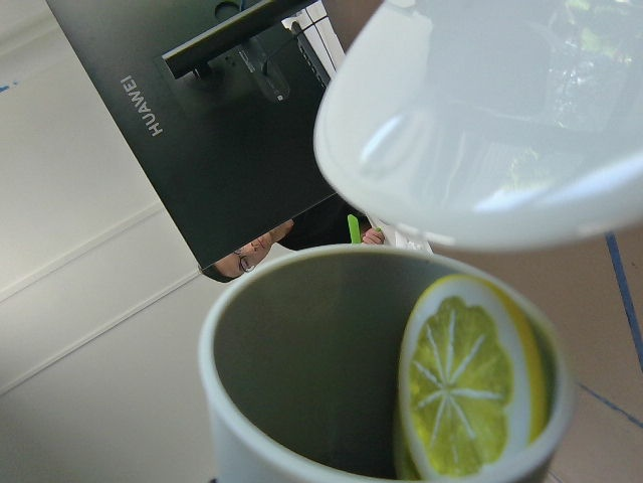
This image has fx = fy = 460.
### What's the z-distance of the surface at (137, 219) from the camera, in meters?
2.516 m

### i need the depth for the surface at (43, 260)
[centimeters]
244.7 cm

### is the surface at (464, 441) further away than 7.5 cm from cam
Yes

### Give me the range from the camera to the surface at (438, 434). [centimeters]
11.8 cm

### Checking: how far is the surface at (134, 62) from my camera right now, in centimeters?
74.2 cm

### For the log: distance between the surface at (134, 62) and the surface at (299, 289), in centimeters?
74.0 cm

